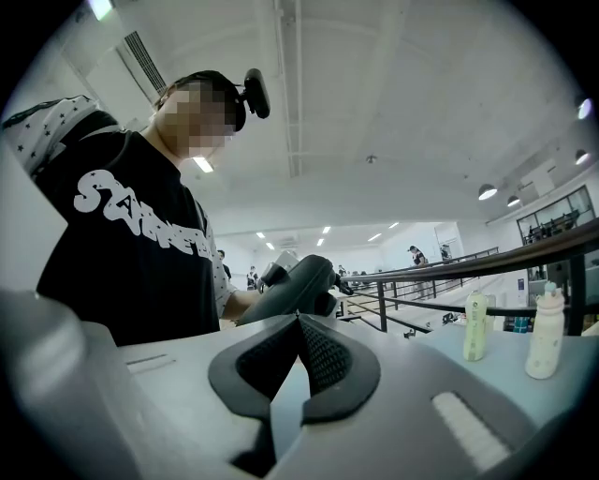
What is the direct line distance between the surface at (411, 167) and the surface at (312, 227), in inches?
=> Approximately 123.5 inches
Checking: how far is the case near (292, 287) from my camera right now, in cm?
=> Approximately 13.5 centimetres
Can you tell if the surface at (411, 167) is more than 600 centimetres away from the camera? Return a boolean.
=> False
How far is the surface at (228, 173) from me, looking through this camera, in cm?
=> Approximately 292.6 centimetres
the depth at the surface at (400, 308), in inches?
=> Approximately 108.4 inches
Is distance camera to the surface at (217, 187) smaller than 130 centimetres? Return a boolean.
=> False
